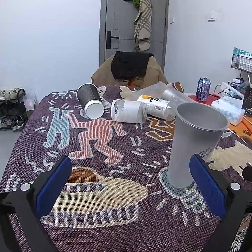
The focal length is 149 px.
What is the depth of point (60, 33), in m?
1.427
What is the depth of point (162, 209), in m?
0.209
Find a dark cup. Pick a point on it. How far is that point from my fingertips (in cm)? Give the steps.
Where the fingertips would meet: at (129, 153), depth: about 13.1 cm
Dark cup: at (90, 101), depth: about 44.7 cm
Forward = object depth - fingertip depth = 44.7 - 13.1 = 31.6 cm
Right of the fingertips: about -12.1 cm
Down from the fingertips: about -7.5 cm
Distance = sqrt(forward^2 + right^2 + down^2) = sqrt(31.6^2 + (-12.1)^2 + (-7.5)^2) = 34.7 cm
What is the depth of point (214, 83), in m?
1.151
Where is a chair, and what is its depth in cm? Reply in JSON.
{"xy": [130, 69], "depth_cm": 109.6}
